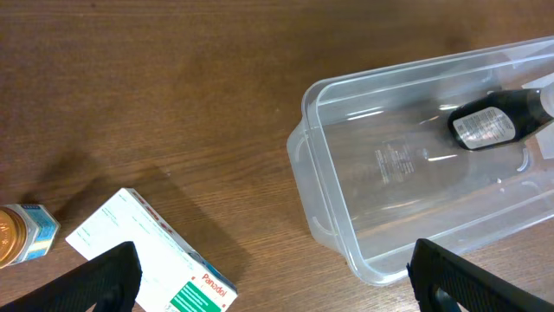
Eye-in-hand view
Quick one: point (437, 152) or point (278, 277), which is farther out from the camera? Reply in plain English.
Point (437, 152) is more distant.
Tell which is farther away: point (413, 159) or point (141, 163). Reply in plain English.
point (413, 159)
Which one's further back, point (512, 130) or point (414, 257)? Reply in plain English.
I think point (512, 130).
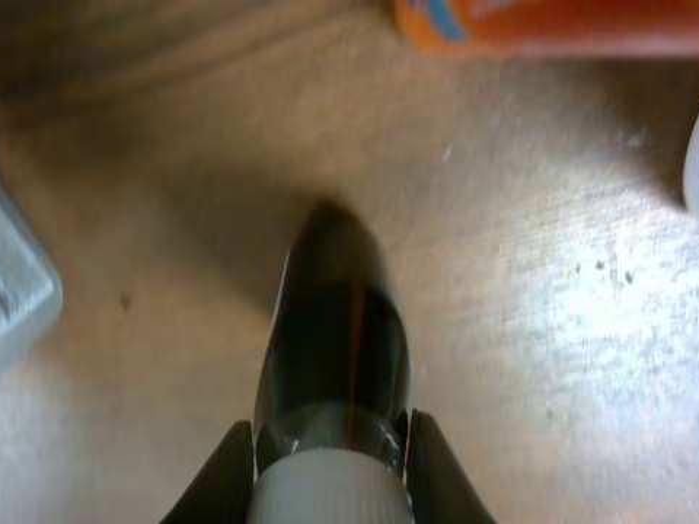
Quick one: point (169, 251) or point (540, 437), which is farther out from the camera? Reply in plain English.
Point (540, 437) is more distant.
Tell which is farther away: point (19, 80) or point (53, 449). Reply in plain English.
point (53, 449)
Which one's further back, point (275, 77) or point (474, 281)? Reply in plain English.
I think point (474, 281).
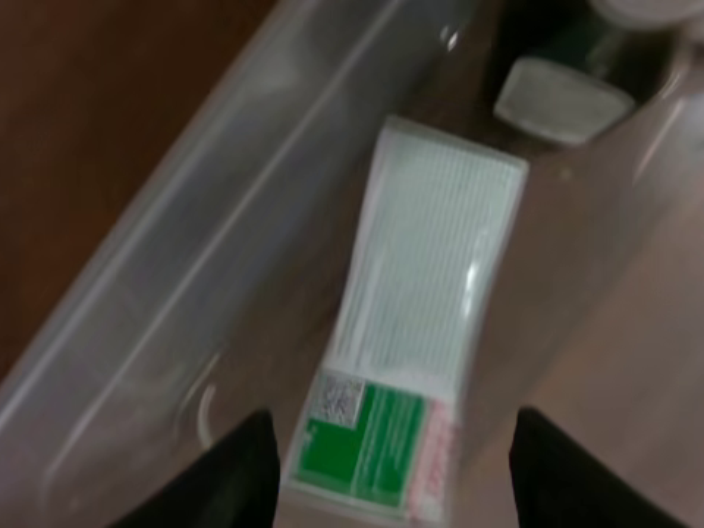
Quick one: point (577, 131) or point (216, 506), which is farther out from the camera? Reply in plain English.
Point (577, 131) is more distant.
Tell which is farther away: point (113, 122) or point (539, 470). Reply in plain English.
point (113, 122)
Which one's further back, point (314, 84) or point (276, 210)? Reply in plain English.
I think point (276, 210).
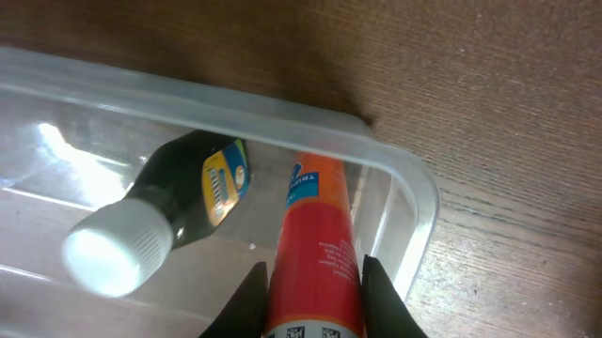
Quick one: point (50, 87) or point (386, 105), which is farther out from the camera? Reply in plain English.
Point (386, 105) is more distant.
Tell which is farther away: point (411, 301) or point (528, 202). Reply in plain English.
point (411, 301)
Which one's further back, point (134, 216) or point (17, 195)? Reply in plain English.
I think point (17, 195).
